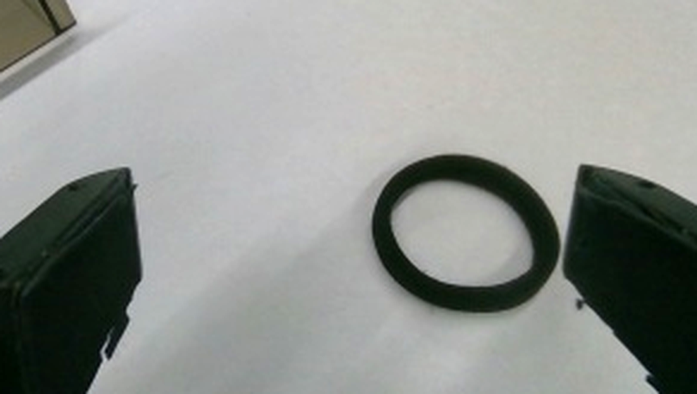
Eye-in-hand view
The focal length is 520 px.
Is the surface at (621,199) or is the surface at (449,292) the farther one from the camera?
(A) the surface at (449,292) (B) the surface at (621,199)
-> A
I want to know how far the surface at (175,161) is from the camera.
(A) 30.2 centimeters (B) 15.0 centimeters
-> B
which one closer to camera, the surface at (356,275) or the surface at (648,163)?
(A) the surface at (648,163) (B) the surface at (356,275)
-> B
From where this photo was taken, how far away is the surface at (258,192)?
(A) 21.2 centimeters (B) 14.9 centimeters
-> B
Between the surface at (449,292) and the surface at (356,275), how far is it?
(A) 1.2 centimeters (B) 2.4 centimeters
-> B
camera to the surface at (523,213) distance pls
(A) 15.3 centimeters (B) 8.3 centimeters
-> A
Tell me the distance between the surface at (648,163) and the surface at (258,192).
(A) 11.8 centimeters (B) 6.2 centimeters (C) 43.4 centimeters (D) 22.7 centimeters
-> A
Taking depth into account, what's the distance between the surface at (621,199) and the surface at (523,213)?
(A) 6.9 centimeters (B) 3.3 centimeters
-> A
